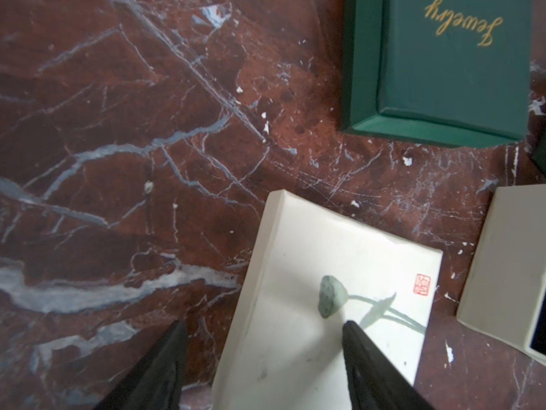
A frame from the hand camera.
Comparing how far the spot at (427, 60) and the spot at (313, 121) are from the camera, the nearer is the spot at (427, 60).
A string stretched from the spot at (331, 358) to the spot at (427, 60) would measure 0.120m.
Seen from the camera, the spot at (331, 358) lies at a depth of 0.096m.
The estimated distance from the spot at (33, 105) to the spot at (411, 79) is 0.147m.
In camera coordinates, the spot at (236, 301) has a depth of 0.107m.
Relative to the camera, the spot at (33, 105) sits at a depth of 0.085m.
The estimated depth of the spot at (411, 79) from the camera is 0.092m.
